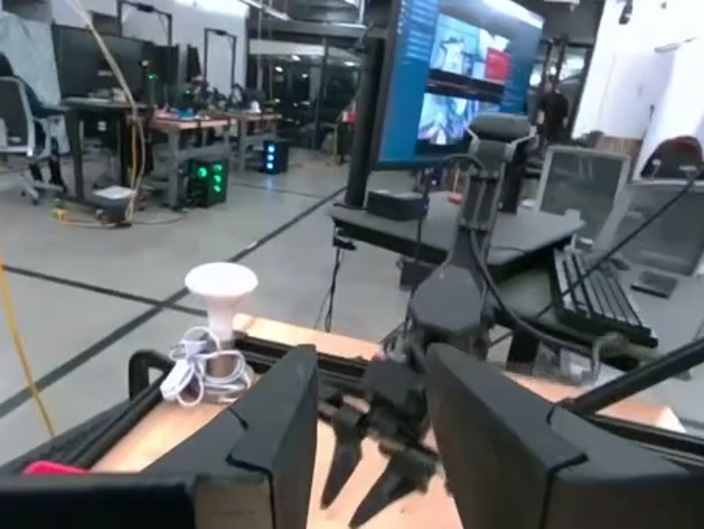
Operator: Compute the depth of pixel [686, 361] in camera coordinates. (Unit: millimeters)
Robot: About 620 millimeters
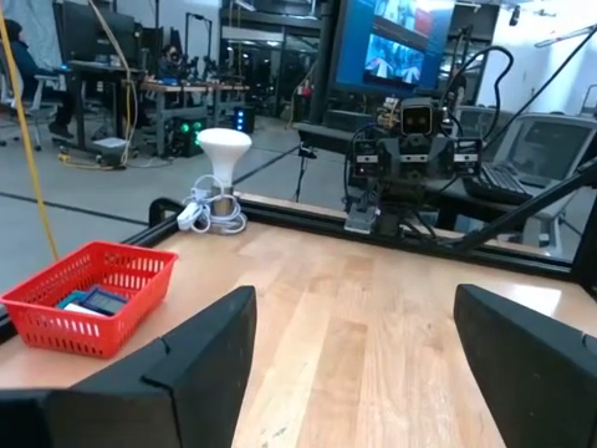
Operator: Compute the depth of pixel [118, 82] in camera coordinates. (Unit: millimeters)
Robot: About 4042 millimeters
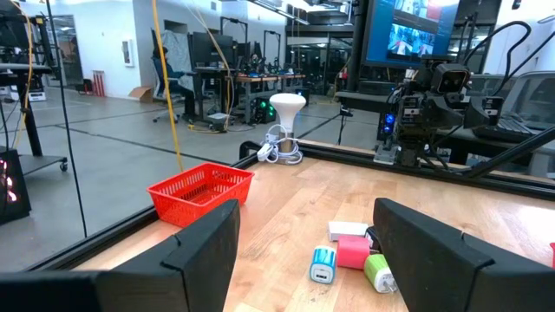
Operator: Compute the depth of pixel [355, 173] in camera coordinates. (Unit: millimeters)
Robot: About 699 millimeters
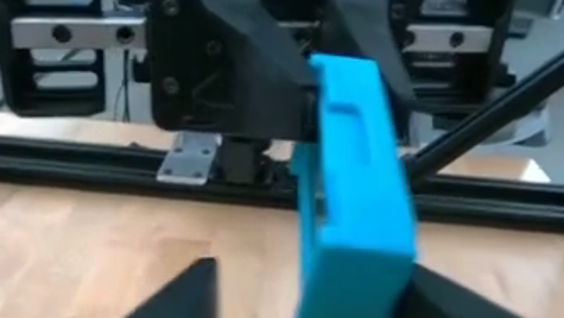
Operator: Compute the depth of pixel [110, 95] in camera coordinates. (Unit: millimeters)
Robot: About 220 millimeters
